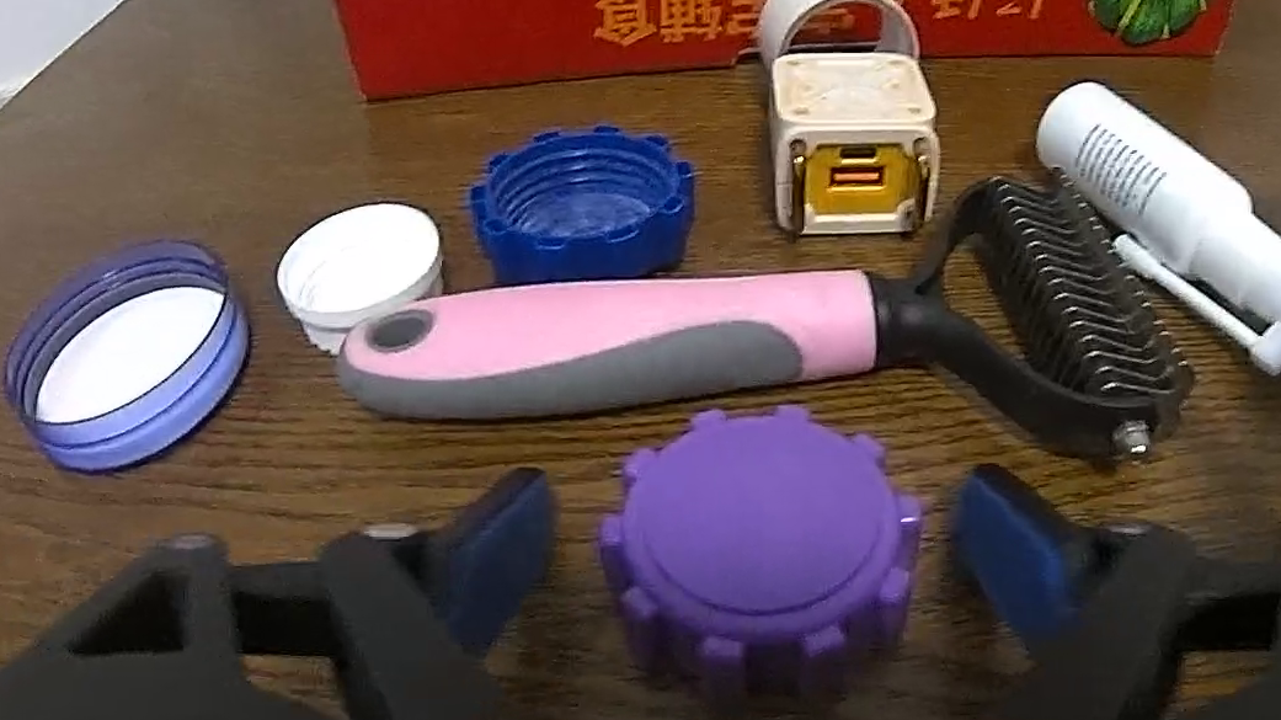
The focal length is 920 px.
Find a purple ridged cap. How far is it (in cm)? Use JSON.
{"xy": [756, 566], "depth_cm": 13.8}
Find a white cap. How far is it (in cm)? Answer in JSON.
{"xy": [356, 277], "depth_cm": 19.8}
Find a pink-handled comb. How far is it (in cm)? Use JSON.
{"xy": [629, 344], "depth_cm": 17.7}
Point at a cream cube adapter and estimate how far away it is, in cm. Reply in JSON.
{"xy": [855, 160], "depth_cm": 22.3}
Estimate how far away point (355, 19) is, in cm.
28.0
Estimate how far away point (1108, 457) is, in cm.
17.1
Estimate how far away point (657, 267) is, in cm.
21.4
